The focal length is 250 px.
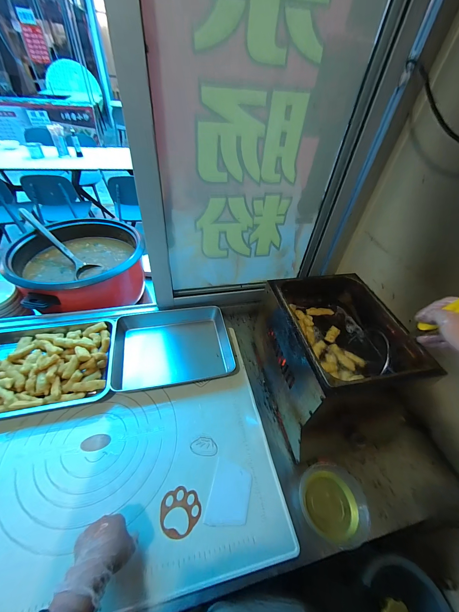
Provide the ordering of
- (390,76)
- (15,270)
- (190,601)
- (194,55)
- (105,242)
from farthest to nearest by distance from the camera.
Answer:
(105,242), (15,270), (390,76), (194,55), (190,601)

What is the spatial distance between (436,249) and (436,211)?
0.093 meters

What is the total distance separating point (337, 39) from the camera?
0.520 metres

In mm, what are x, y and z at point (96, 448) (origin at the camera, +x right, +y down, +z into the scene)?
(-322, 346, 596)

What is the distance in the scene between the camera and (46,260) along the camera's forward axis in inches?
39.52

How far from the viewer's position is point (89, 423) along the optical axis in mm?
641

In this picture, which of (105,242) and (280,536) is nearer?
(280,536)

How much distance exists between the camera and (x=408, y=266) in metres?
0.707

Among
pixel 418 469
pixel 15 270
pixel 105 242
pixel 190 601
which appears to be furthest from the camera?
pixel 105 242

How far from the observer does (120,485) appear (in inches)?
21.71

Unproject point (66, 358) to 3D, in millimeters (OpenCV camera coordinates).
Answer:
(-485, 157, 731)

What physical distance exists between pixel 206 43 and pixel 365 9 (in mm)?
333

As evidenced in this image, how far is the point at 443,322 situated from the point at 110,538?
2.016 feet

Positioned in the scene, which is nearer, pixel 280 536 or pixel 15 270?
pixel 280 536

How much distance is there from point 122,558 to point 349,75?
1.057 m

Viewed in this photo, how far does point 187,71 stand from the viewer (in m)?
0.495

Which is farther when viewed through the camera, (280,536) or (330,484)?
(330,484)

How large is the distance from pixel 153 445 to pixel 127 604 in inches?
9.96

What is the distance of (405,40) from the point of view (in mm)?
517

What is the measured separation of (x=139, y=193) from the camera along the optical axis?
0.611 m

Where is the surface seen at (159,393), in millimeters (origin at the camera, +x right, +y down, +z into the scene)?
(-203, 253, 714)

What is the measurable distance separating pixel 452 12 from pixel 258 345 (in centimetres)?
85.7

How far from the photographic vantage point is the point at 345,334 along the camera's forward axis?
0.707 meters
